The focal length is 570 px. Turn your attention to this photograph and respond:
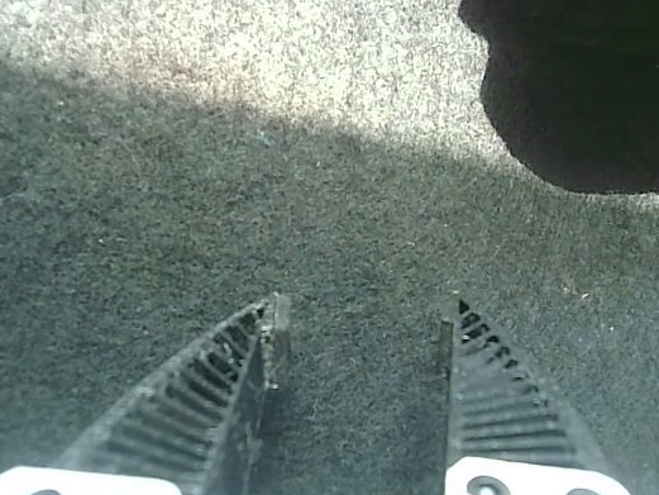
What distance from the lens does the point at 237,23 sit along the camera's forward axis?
15.7 centimetres

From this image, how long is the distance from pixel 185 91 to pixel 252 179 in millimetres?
30

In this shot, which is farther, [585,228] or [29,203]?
[585,228]

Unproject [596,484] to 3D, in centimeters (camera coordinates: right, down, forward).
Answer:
(3.6, 3.2, 8.0)

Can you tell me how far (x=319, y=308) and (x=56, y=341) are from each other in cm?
6.4

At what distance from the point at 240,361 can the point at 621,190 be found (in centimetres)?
12.9

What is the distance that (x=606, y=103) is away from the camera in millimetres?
178

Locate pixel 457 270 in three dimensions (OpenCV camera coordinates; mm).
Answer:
(36, 6, 162)

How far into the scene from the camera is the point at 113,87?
14.9 centimetres

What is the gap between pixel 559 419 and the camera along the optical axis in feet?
0.315

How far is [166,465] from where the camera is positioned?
8.6 cm

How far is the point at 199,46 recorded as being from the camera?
0.154 m

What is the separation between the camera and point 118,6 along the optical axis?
0.495ft

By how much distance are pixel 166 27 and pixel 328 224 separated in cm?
7.0

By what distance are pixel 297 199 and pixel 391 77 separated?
0.046 metres

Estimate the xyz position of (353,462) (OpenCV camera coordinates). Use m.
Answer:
(0.006, 0.051, 0.141)

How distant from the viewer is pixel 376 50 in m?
0.165

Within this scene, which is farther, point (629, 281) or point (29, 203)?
point (629, 281)

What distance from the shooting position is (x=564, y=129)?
0.174 meters

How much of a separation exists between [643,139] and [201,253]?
0.137 meters
